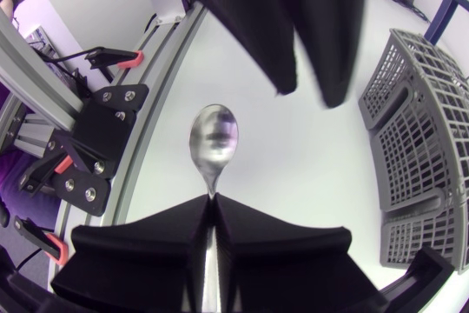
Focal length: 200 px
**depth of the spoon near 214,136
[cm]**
10.6 cm

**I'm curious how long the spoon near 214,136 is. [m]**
0.040 m

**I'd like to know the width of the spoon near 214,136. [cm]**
2.5 cm

